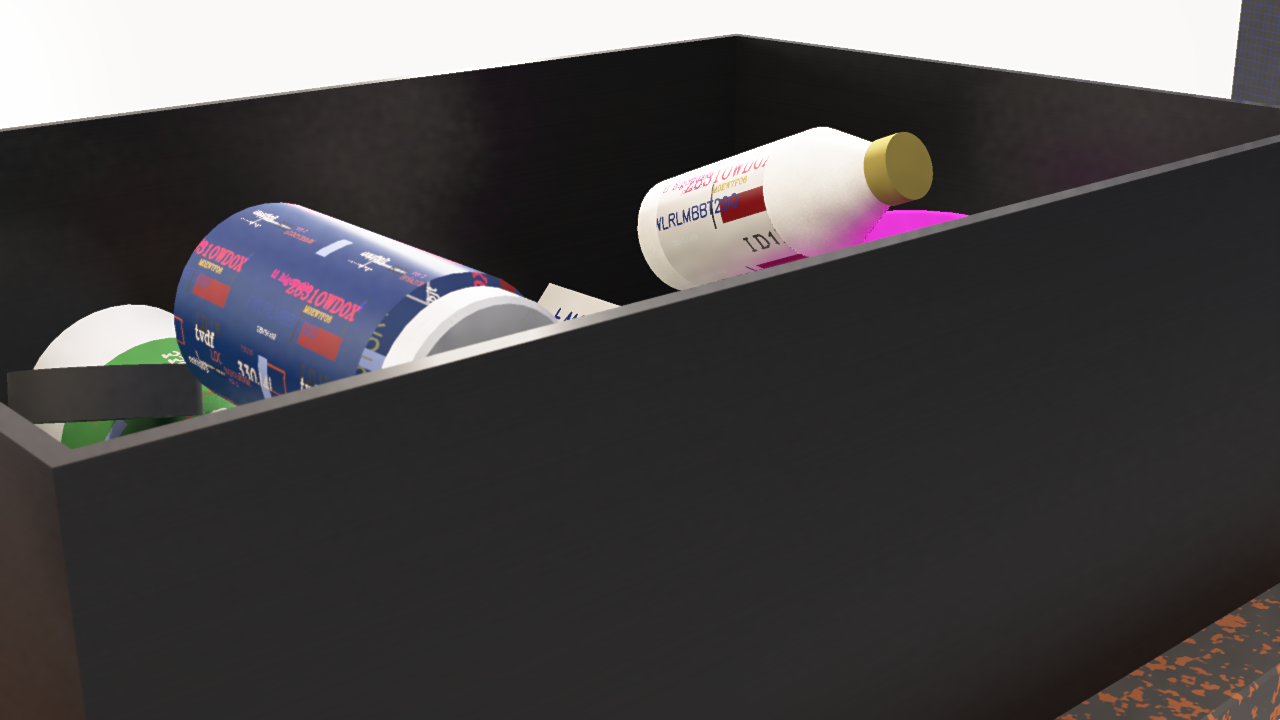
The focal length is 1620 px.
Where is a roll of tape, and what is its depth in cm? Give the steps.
Pixel: (104, 393)
Endpoints: (103, 365), (106, 420)
Span in pixels = √((106 − 103)² + (420 − 365)²) = 55 px
Real span ≈ 2.0 cm
Depth = focal length × real span ÷ span in pixels = 1620 × 2.0 ÷ 55 = 58.9 cm
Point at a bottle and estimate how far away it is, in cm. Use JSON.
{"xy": [777, 204], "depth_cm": 72.6}
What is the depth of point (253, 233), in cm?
52.4
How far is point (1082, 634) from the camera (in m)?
0.66
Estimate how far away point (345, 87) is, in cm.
82.0
